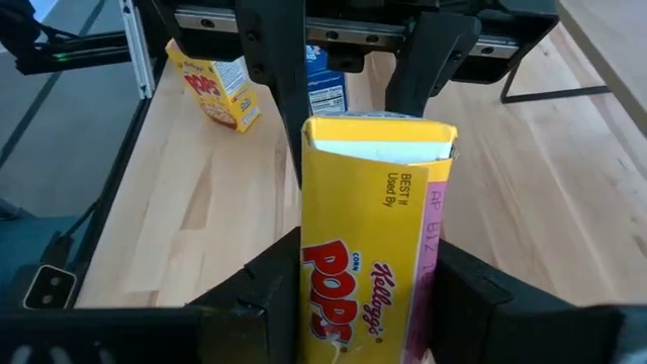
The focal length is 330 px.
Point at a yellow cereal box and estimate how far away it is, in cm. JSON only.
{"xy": [376, 157], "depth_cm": 7.4}
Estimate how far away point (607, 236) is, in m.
0.326
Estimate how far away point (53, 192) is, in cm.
155.2
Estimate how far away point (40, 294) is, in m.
0.319
